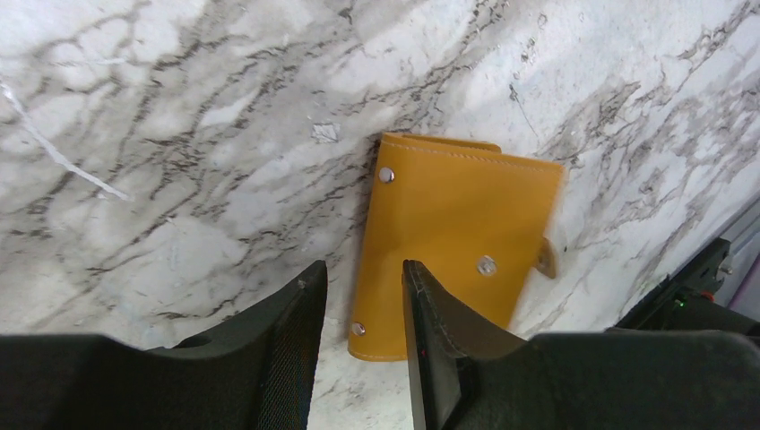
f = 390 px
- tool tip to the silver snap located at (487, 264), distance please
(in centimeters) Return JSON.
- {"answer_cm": 5.3}
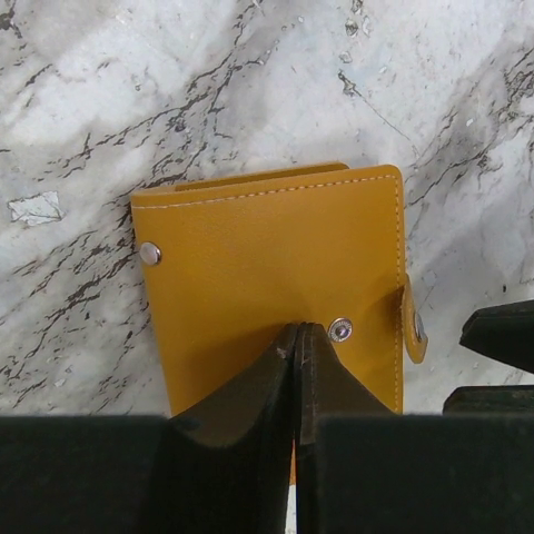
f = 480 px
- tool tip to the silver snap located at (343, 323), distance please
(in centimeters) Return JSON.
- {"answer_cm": 1.5}
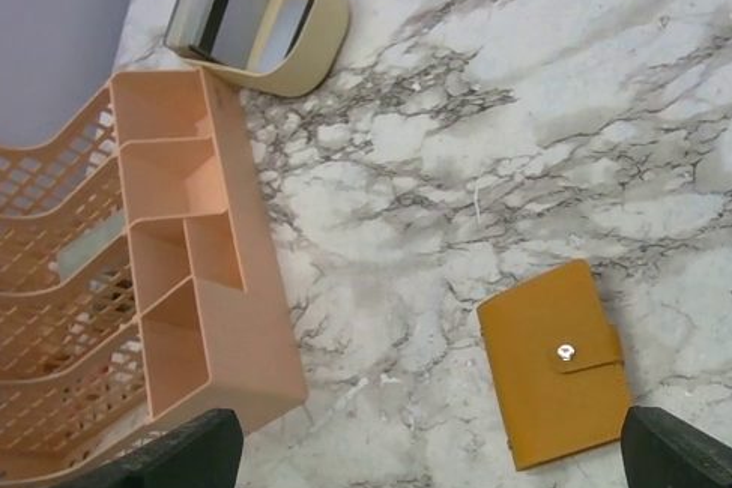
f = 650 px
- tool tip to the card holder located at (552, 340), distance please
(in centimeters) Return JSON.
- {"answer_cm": 23.2}
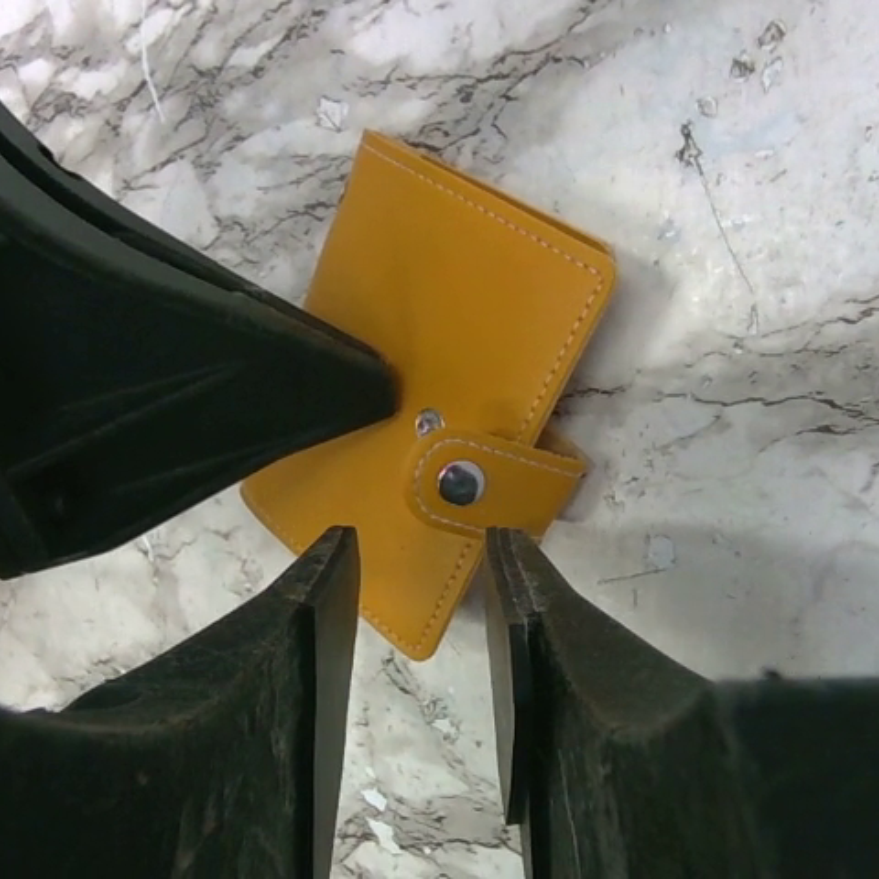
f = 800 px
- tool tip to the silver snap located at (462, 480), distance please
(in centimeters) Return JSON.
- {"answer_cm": 2.0}
